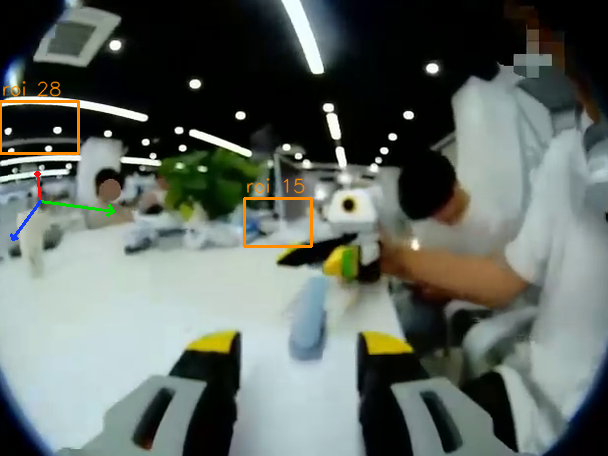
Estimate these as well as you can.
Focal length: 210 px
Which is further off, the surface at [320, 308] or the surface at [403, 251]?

The surface at [403, 251] is more distant.

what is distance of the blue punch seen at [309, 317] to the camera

That's 148 mm.

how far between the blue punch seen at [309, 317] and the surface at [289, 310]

Close to 85 mm.

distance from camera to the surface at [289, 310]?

226 mm or so.

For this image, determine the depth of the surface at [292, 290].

It's roughly 280 mm from the lens.

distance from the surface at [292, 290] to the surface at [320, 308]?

Somewhere around 129 mm.

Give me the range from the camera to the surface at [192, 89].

Maybe 2714 mm.

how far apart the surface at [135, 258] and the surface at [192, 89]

roughly 3817 mm

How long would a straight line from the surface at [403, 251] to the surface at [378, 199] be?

About 104 mm apart.

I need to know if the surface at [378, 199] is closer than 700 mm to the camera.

Yes

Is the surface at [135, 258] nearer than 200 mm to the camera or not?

No

